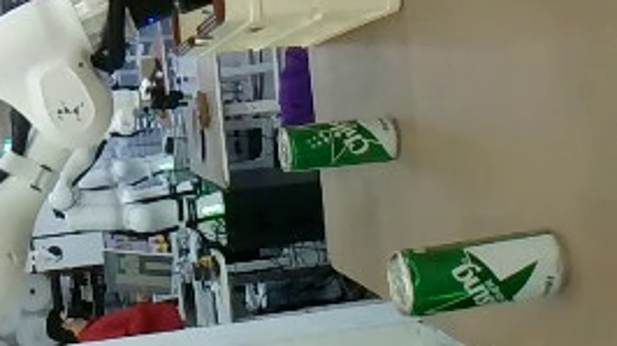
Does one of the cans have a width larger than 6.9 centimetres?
No

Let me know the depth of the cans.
About 61.6 centimetres

